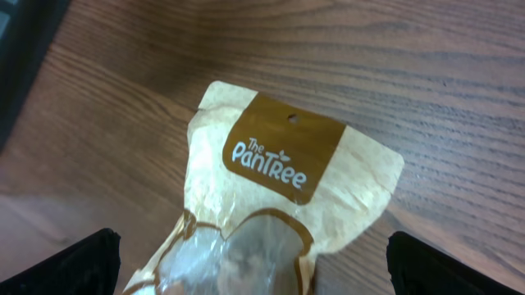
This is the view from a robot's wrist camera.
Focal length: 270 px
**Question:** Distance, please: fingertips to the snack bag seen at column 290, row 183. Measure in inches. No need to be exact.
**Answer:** About 3in

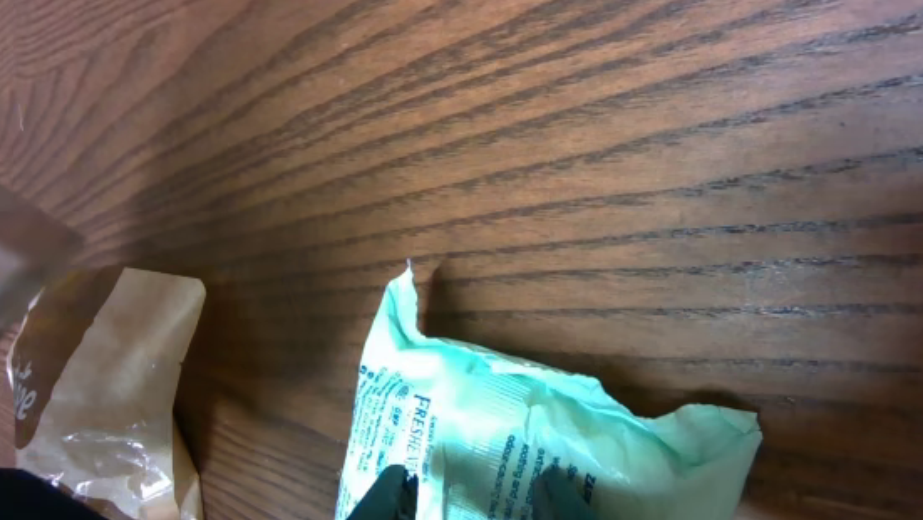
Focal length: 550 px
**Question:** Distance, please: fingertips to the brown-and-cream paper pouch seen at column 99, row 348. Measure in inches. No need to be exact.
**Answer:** About 6in

